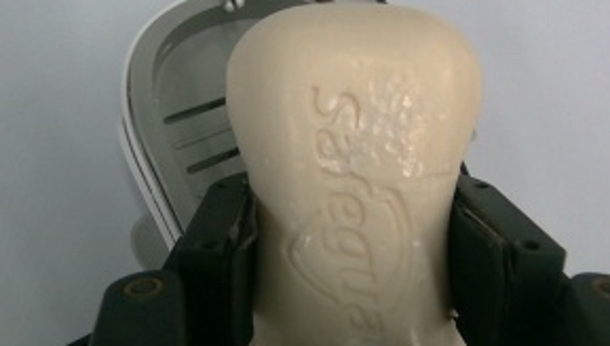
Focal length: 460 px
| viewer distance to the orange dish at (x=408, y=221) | not in the image |
| Euclidean distance pixel (x=281, y=281) to pixel (x=355, y=171) | 0.9 inches |
| camera range to pixel (x=28, y=39) | 6.8 inches |
